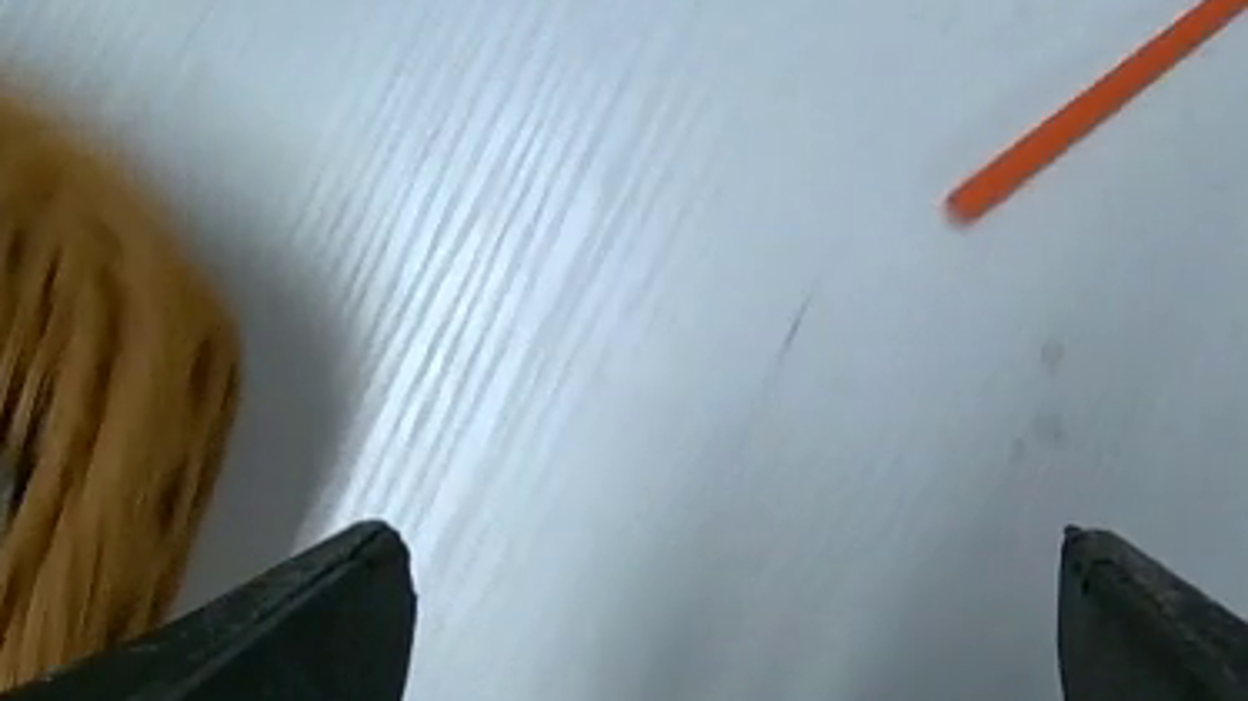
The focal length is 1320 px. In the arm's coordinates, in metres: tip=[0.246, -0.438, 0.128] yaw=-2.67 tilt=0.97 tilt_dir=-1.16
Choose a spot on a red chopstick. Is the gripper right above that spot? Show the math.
Red chopstick: pixel (1176, 45)
Going straight down, the gripper lands at: (699, 538)
Error right in the picture ~ 0.097 m
Error up in the picture ~ 0.102 m
Picture right, in the arm's axes = (cos(yaw), sin(yaw)) = (cos(-2.67), sin(-2.67)) = (-0.891, -0.454)
Picture up, in the arm's axes = (-sin(yaw), cos(yaw)) = (0.454, -0.891)
Move = error right * picture right + error up * picture up = 0.097 * (-0.891, -0.454) + 0.102 * (0.454, -0.891) = (-0.040, -0.135) m
Goal = tip + move = (0.246, -0.438) + (-0.040, -0.135) = (0.206, -0.573) m
Distance to move = sqrt((-0.040)**2 + (-0.135)**2) = 0.141 m
Lined up (within 0.02 m)? 0.141 >= 0.02, so no
